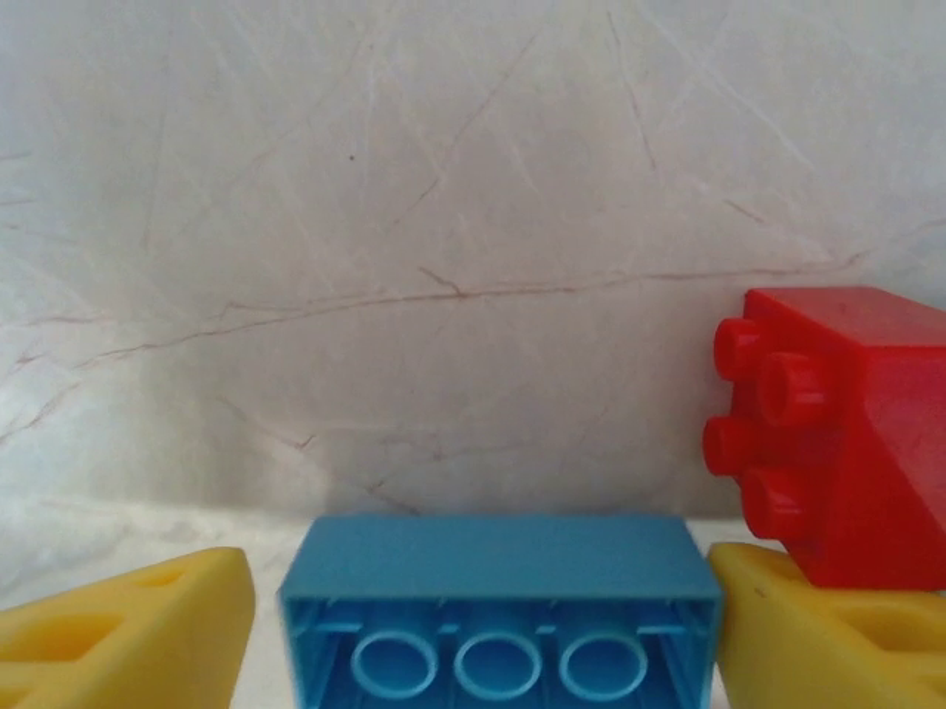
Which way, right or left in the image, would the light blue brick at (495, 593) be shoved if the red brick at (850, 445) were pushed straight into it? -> left
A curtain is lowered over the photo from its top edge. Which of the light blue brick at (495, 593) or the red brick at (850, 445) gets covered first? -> the red brick
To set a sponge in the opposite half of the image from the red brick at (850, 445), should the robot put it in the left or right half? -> left
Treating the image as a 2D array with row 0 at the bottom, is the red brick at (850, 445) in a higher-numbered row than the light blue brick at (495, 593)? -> yes
